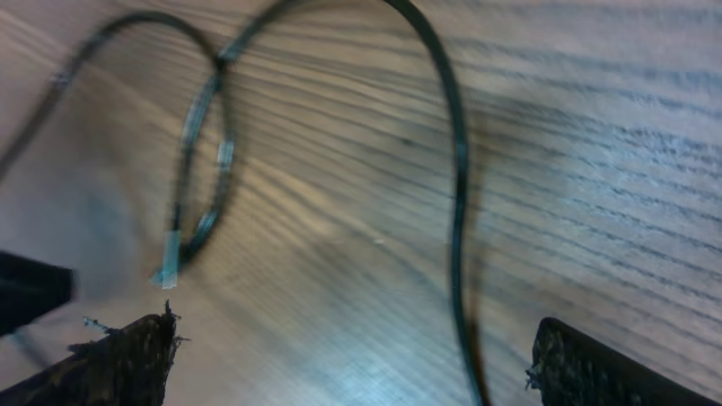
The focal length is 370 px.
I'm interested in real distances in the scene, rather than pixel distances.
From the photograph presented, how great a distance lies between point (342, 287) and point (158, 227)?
4.68 inches

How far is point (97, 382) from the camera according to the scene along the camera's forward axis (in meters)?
0.067

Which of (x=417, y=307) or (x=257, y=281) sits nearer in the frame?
(x=417, y=307)

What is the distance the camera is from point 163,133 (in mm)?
206

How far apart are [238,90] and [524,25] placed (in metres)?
0.133

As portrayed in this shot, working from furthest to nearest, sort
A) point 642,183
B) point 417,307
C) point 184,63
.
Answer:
point 184,63 → point 417,307 → point 642,183

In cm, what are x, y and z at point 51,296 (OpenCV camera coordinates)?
(-14.4, 4.5, 17.0)

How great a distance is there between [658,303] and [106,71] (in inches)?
11.73

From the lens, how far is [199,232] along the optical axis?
7.78 inches

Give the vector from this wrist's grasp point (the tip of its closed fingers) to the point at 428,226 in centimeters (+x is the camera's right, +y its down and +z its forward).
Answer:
(2.9, -2.5, 5.6)

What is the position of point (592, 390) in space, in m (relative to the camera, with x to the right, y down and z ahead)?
(0.048, 0.039, 0.074)

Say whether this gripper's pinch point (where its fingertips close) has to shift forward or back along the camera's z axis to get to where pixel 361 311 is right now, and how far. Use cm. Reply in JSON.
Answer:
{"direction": "forward", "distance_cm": 6.9}

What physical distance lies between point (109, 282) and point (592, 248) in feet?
0.860

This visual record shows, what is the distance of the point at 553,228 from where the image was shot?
13.4 cm

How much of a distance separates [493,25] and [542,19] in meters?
0.017

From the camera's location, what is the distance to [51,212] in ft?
0.818

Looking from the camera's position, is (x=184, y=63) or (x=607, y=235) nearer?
(x=607, y=235)

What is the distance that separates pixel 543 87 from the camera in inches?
5.25

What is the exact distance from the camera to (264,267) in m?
0.183

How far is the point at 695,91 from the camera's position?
11.7 cm

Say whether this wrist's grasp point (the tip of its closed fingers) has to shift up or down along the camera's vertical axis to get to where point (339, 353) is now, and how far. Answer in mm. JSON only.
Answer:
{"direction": "down", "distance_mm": 36}

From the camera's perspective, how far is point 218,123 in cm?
19.1

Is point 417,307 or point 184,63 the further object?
point 184,63

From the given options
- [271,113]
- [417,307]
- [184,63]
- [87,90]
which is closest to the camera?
[417,307]

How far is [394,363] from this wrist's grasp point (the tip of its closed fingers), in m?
0.075

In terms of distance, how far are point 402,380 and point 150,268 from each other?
157 mm

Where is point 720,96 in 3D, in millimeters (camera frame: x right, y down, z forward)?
(115, -33, 115)
